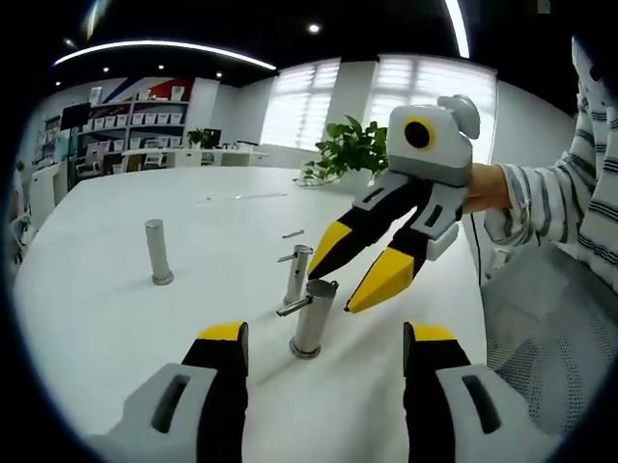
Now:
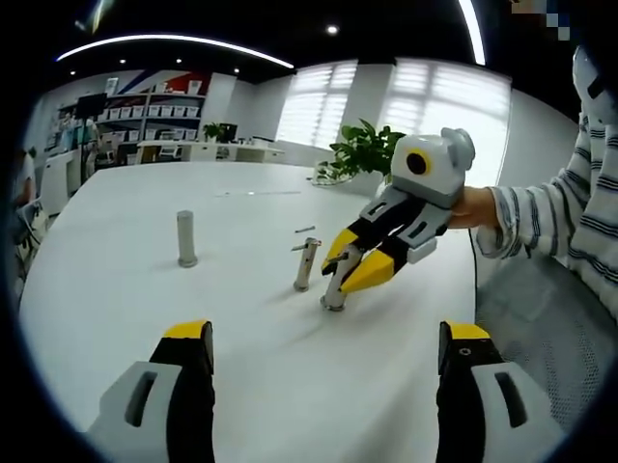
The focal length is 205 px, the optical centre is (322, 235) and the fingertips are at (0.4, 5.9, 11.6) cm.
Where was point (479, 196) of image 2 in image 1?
[489, 174]
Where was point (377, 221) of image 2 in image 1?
[374, 209]
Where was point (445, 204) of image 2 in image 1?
[457, 181]
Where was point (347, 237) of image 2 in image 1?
[337, 232]
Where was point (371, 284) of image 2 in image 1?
[387, 295]
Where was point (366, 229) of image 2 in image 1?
[361, 220]
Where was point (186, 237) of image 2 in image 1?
[158, 249]
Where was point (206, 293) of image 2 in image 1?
[182, 313]
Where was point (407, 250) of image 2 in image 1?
[427, 243]
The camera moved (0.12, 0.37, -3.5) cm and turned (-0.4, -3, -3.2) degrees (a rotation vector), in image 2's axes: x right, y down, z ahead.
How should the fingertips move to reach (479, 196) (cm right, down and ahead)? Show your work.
Match in image 1: (489, 174)
Lens distortion: too large to triangulate
Estimated depth ~ 18.8 cm
Right of the camera ~ 18.7 cm
Down from the camera ~ -4.7 cm
From the fingertips = (right, down, depth) - fingertips = (18.7, -4.7, 18.8) - (0.4, 5.9, 11.6) = (18.3, -10.6, 7.2) cm
Would the fingertips close on that exact spot? no
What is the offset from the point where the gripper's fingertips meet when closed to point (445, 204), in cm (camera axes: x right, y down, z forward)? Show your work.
Match in image 1: (457, 181)
Lens distortion: too large to triangulate
Estimated depth ~ 17.6 cm
Right of the camera ~ 12.3 cm
Down from the camera ~ -3.1 cm
From the fingertips = (right, down, depth) - fingertips = (12.3, -3.1, 17.6) - (0.4, 5.9, 11.6) = (11.9, -9.0, 6.0) cm
Would the fingertips close on that exact spot? no
